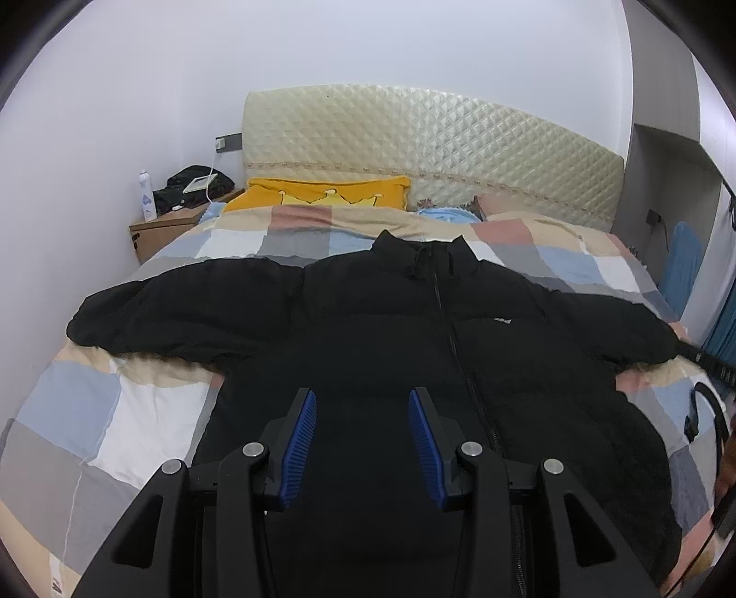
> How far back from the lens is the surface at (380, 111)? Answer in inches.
33.8
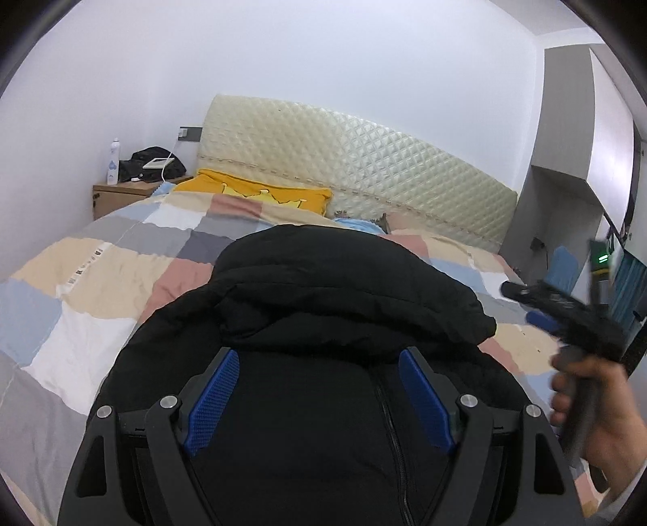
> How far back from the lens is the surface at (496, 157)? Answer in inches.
41.4
